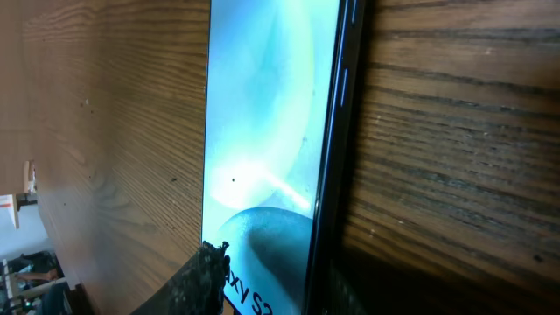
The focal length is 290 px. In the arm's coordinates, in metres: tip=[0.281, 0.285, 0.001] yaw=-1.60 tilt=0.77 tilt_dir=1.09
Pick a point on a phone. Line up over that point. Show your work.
Phone: pixel (283, 51)
Spot straight below the gripper: (277, 260)
Error right in the image ≈ -0.001 m
Error up in the image ≈ 0.068 m
Image right, in the arm's axes = (cos(yaw), sin(yaw)) = (cos(-1.60), sin(-1.60)) = (-0.029, -1.000)
Image up, in the arm's axes = (-sin(yaw), cos(yaw)) = (1.000, -0.029)
Move = error right × image right + error up × image up = -0.001 × (-0.029, -1.000) + 0.068 × (1.000, -0.029) = (0.068, -0.001) m
Goal = tip + move = (0.281, 0.285) + (0.068, -0.001) = (0.349, 0.284) m
Distance to move = √(0.068² + (-0.001)²) = 0.068 m
Already lined up (within 0.02 m)? 0.068 ≥ 0.02, so no
